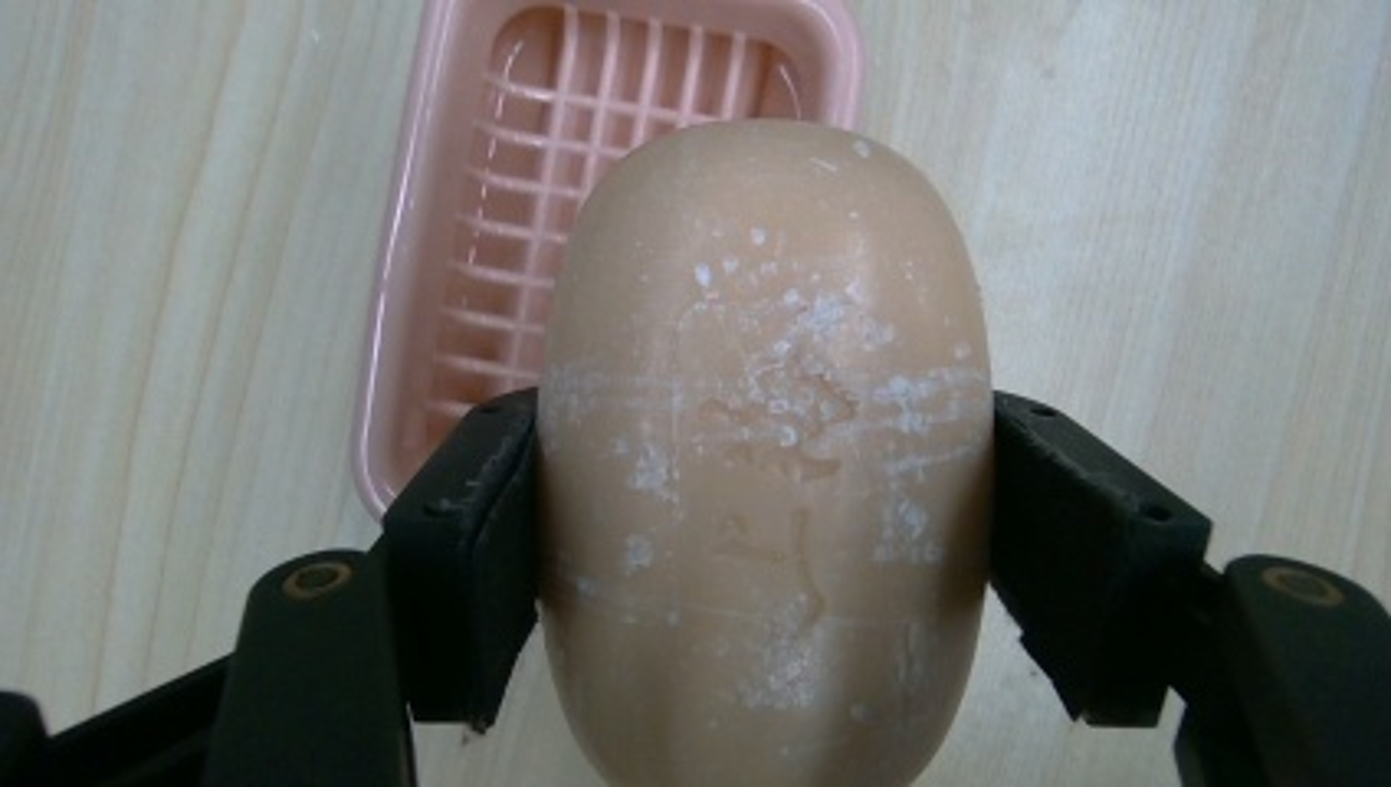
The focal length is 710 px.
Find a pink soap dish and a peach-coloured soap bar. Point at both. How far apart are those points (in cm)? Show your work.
Pink soap dish: pixel (552, 83), depth ≈ 15.1 cm
Peach-coloured soap bar: pixel (766, 382), depth ≈ 7.3 cm
Difference in the image plane ≈ 7.5 cm
Depth difference = 15.1 - 7.3 = 7.8 cm
Distance = √(difference in the image plane² + depth difference²) = √(7.5² + 7.8²) = 10.8 cm
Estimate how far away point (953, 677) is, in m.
0.083
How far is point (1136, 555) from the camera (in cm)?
6.6
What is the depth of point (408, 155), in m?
0.138
